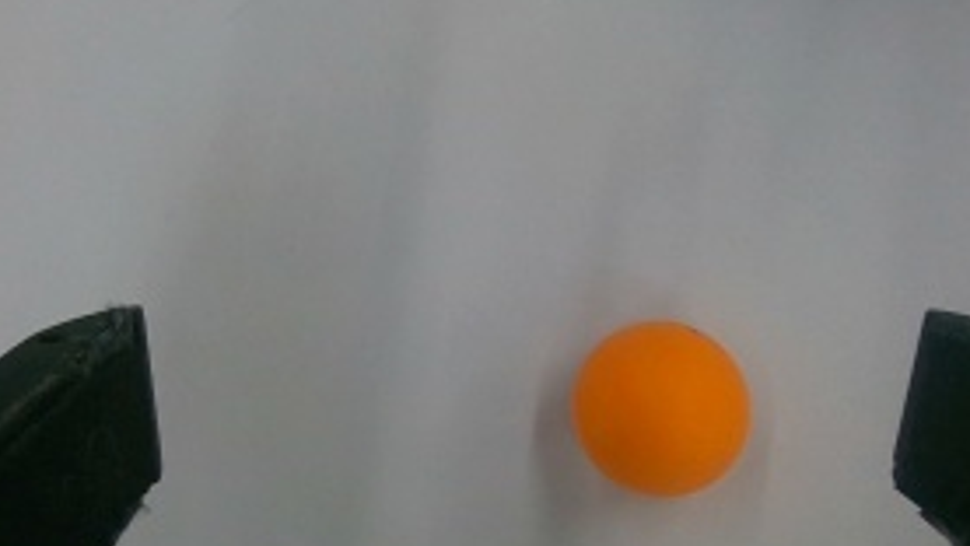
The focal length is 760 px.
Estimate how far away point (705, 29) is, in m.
0.218
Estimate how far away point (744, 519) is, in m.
0.189
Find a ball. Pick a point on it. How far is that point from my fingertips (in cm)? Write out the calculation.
Where the fingertips would meet: at (523, 334), depth ~ 11.4 cm
Ball: at (663, 404), depth ~ 16.2 cm
Ahead = object depth - fingertip depth = 16.2 - 11.4 = 4.8 cm
Right of the fingertips ~ 3.4 cm
Down from the fingertips ~ 1.8 cm
Total distance = sqrt(ahead**2 + right**2 + down**2) = sqrt(4.8**2 + 3.4**2 + 1.8**2) = 6.2 cm
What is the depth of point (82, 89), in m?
0.256
